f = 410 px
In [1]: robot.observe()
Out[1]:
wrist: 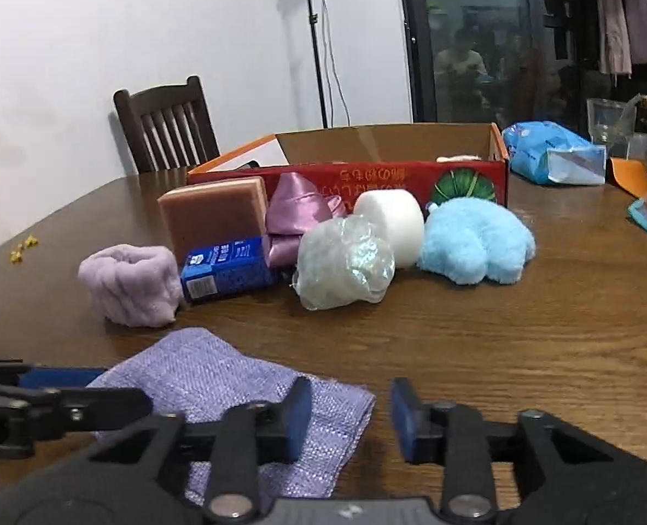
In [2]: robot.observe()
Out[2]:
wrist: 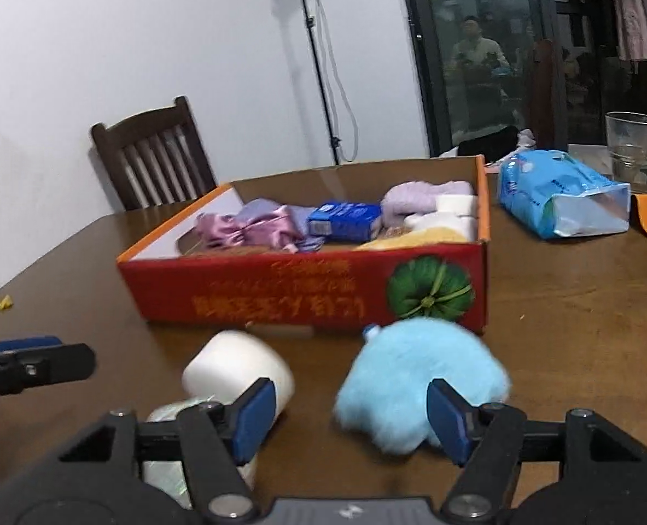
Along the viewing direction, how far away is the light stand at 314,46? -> The light stand at 314,46 is at a depth of 156.8 centimeters.
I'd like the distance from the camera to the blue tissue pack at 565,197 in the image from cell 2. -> The blue tissue pack at 565,197 in the image from cell 2 lies at roughly 33.2 centimeters from the camera.
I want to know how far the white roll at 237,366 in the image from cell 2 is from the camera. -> The white roll at 237,366 in the image from cell 2 is at a depth of 21.0 centimeters.
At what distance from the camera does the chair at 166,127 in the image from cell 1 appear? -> The camera's distance to the chair at 166,127 in the image from cell 1 comes out to 111.0 centimeters.
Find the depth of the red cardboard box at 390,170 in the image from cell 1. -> The camera is separated from the red cardboard box at 390,170 in the image from cell 1 by 34.8 centimeters.
